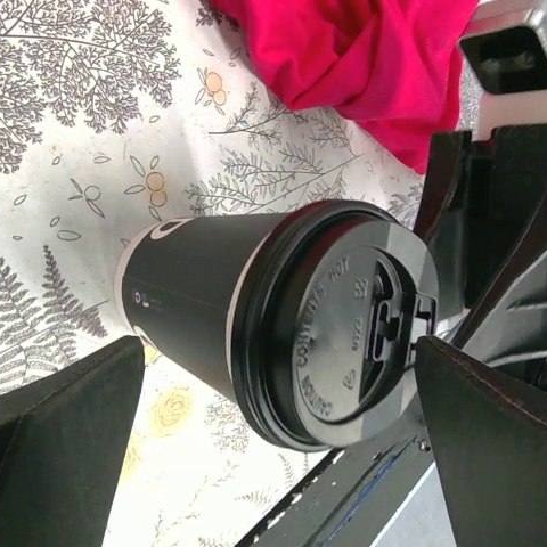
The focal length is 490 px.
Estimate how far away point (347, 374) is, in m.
0.158
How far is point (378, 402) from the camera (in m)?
0.170
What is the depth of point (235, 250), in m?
0.154
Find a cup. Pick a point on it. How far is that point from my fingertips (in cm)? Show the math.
Where the fingertips would meet: at (281, 340), depth ~ 14.9 cm
Cup: at (280, 299), depth ~ 13.9 cm
Ahead = object depth - fingertip depth = 13.9 - 14.9 = -1.0 cm
Right of the fingertips ~ 0.0 cm
Down from the fingertips ~ -1.3 cm
Straight-line distance = sqrt(ahead**2 + right**2 + down**2) = sqrt((-1.0)**2 + 0.0**2 + (-1.3)**2) = 1.6 cm
